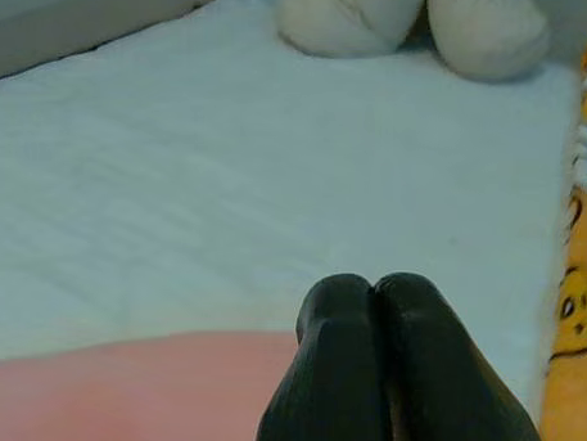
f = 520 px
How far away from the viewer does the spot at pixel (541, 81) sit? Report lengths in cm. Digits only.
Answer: 84.7
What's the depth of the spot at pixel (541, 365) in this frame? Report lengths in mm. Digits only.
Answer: 406
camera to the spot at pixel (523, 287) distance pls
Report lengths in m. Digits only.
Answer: 0.481
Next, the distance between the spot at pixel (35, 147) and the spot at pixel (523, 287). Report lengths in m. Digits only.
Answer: 0.587
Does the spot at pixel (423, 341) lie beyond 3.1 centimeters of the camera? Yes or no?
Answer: yes
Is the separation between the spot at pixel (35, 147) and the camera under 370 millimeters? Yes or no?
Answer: no
